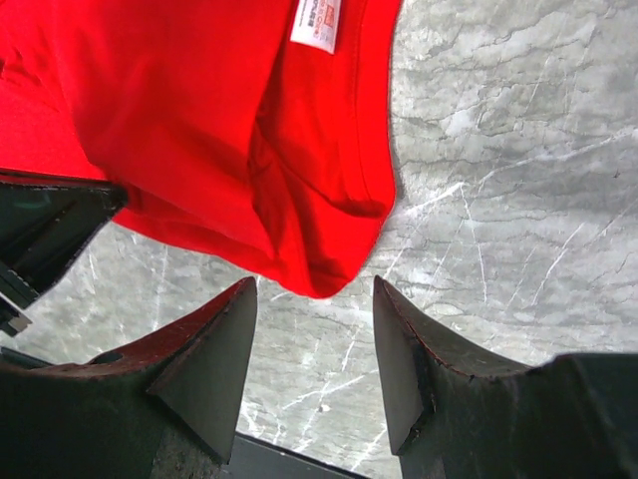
Question: Find the distance between the white tag at [315, 25] and the camera.
A) 0.161 meters B) 0.695 meters C) 0.335 meters D) 1.442 meters
Answer: A) 0.161 meters

Question: how far in front of the tool tip is the red cloth at [242, 135], along the approach
A) 0.136 meters B) 0.086 meters
Answer: B) 0.086 meters

Question: Does the red cloth at [242, 135] lie left or right of the jaws?
A) left B) right
Answer: A) left

